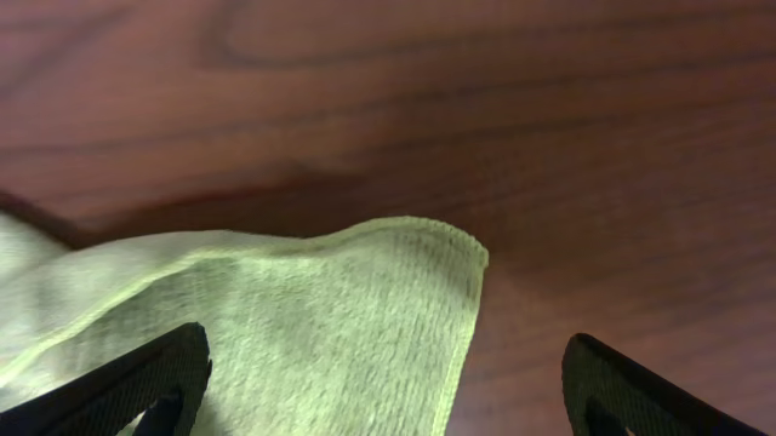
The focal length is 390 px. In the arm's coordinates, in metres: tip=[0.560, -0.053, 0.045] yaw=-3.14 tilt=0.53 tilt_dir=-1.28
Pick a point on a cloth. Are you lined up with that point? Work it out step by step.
Cloth: pixel (335, 314)
Going straight down, the gripper lands at: (405, 323)
Gap right in the image ≈ -0.026 m
Gap up in the image ≈ 0.002 m
Image right, in the arm's axes = (cos(yaw), sin(yaw)) = (cos(-3.14), sin(-3.14)) = (-1.000, -0.002)
Image up, in the arm's axes = (-sin(yaw), cos(yaw)) = (0.002, -1.000)
Move = gap right × image right + gap up × image up = -0.026 × (-1.000, -0.002) + 0.002 × (0.002, -1.000) = (0.026, -0.002) m
New position = tip + move = (0.560, -0.053) + (0.026, -0.002) = (0.586, -0.055) m
Distance to move = √(0.026² + (-0.002)²) = 0.026 m
Lined up (within 0.02 m)? 0.026 ≥ 0.02, so no
